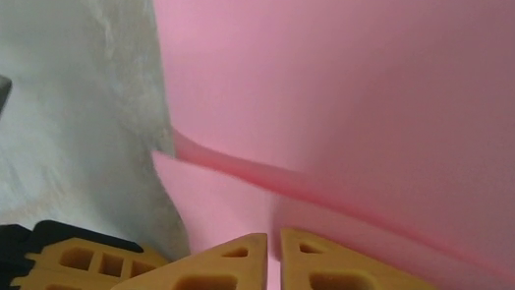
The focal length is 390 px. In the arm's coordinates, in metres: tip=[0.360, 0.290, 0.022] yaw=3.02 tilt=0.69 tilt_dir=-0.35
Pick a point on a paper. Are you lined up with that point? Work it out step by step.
Paper: pixel (373, 24)
Spot straight below the gripper: (297, 230)
Error right in the image: about 0.018 m
Error up in the image: about 0.055 m
Image right, in the arm's axes = (cos(yaw), sin(yaw)) = (cos(3.02), sin(3.02)) = (-0.993, 0.121)
Image up, in the arm's axes = (-sin(yaw), cos(yaw)) = (-0.121, -0.993)
Move = error right * image right + error up * image up = 0.018 * (-0.993, 0.121) + 0.055 * (-0.121, -0.993) = (-0.025, -0.052) m
Target = tip + move = (0.360, 0.290) + (-0.025, -0.052) = (0.335, 0.238) m
Distance to move = sqrt((-0.025)^2 + (-0.052)^2) = 0.058 m
Lined up (within 0.02 m)? 0.058 >= 0.02, so no
